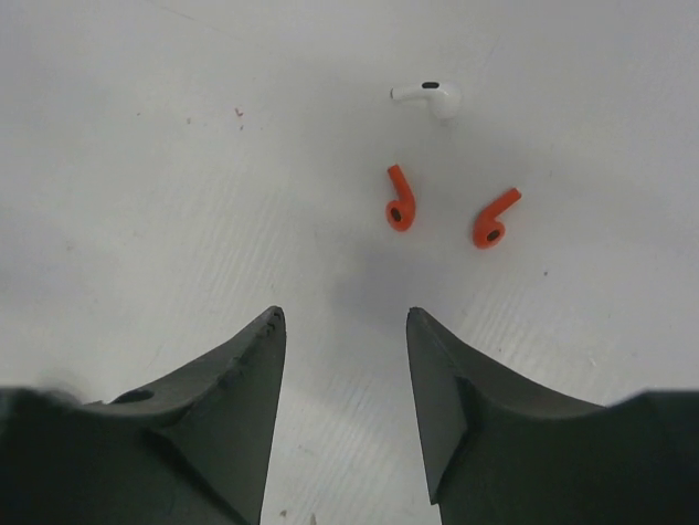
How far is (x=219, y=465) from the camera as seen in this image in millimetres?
74

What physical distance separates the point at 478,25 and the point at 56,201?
0.240 meters

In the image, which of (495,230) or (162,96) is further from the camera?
(162,96)

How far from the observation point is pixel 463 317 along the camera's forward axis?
206 mm

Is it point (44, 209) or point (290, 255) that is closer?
point (290, 255)

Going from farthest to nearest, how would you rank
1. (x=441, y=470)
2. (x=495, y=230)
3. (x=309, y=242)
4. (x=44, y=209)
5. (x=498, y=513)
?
(x=44, y=209)
(x=309, y=242)
(x=495, y=230)
(x=441, y=470)
(x=498, y=513)

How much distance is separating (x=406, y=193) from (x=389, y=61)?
0.217 feet

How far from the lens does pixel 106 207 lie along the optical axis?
9.20 inches

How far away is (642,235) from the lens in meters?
0.193

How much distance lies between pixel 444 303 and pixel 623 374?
0.087m

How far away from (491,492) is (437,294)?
144mm

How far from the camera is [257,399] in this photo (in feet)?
0.340

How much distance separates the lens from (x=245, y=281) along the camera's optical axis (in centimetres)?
22.2

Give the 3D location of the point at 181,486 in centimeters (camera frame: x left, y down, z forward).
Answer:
(2.5, 3.3, 6.2)

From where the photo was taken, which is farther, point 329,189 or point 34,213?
point 34,213

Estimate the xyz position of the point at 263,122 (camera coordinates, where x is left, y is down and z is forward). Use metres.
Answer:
(0.044, -0.071, 0.219)

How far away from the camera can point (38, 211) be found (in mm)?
240

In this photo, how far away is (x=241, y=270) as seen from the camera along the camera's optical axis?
223 millimetres

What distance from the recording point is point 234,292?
22.3 cm

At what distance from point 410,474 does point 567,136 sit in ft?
0.586

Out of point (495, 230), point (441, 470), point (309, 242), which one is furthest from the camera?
point (309, 242)

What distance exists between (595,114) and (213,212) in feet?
0.625

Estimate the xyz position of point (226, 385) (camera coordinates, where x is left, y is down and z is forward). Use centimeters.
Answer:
(2.4, 2.4, 8.2)
